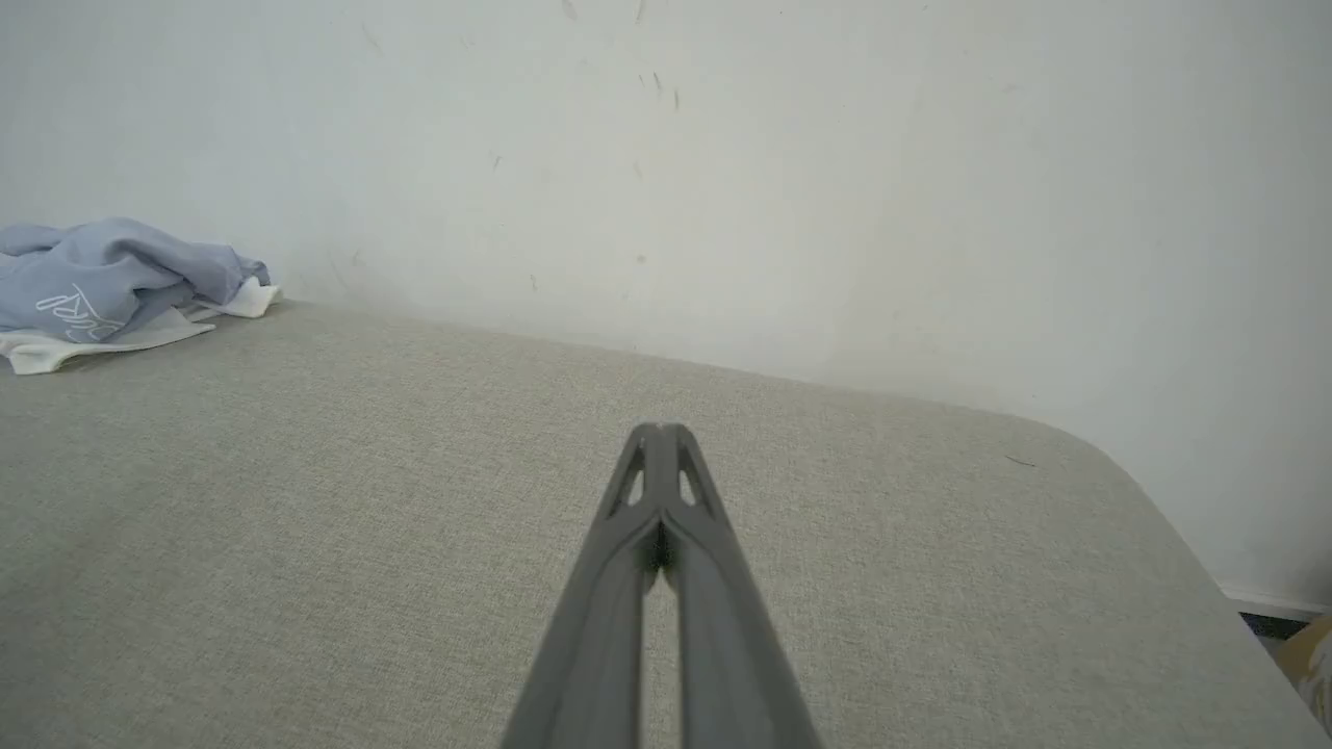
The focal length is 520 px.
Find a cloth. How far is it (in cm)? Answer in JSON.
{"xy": [99, 274], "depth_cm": 35.0}
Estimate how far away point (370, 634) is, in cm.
21.7
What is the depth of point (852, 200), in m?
0.47
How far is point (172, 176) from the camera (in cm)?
60.1
